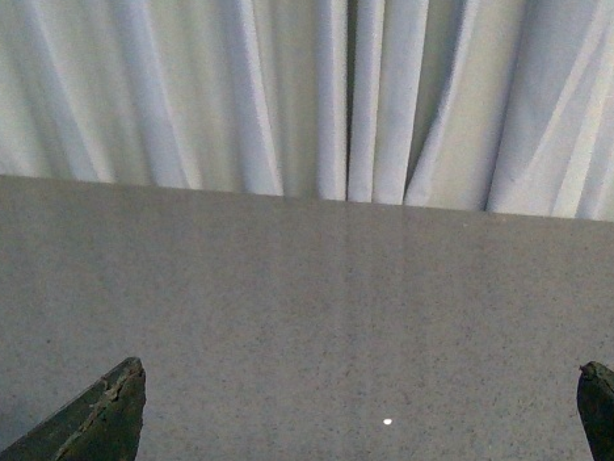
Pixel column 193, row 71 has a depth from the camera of 26.7 in.
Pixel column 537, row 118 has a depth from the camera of 22.0 in.
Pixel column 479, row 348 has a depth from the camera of 17.1 in.
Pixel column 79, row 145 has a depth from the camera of 29.6 in.
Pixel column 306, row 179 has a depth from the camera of 27.8 in.
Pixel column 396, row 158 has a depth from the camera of 25.0 in.
